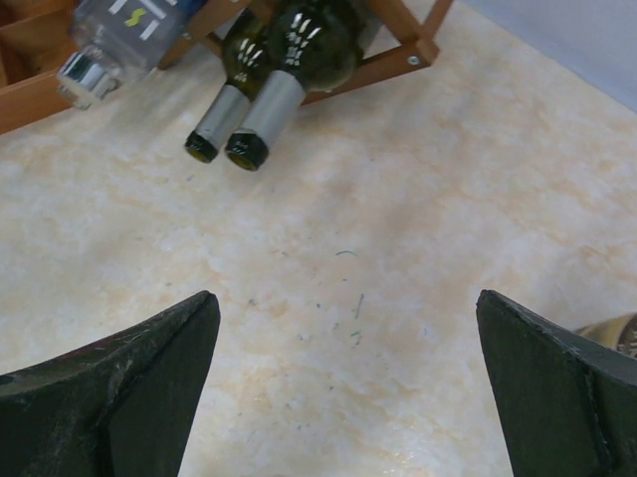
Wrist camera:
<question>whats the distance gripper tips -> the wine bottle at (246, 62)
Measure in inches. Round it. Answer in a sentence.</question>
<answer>Distance from the claw tips to the wine bottle at (246, 62) is estimated at 13in.</answer>
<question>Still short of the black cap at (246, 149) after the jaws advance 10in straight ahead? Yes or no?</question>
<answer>No</answer>
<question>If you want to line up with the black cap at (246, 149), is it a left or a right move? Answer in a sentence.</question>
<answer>To center on the black cap at (246, 149), the arm must translate left.</answer>
